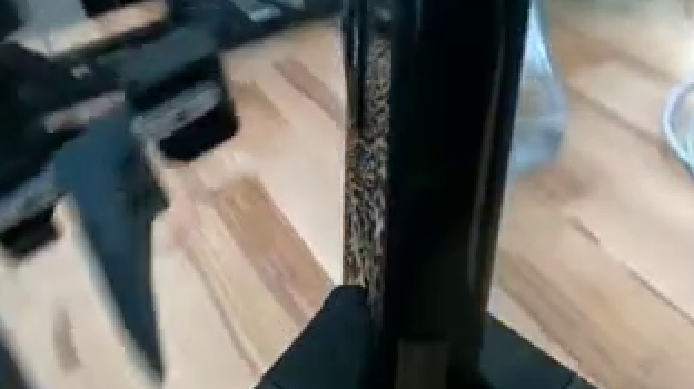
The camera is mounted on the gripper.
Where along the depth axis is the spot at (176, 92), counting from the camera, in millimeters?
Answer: I'd say 252 millimeters.
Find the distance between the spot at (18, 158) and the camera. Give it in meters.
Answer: Approximately 0.246 meters.
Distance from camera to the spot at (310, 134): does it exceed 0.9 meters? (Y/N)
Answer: N.
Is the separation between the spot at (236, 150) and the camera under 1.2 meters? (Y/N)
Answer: Y.
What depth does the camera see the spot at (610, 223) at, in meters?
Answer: That's 0.396 meters.
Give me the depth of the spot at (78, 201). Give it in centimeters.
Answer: Maybe 23.6 centimeters.
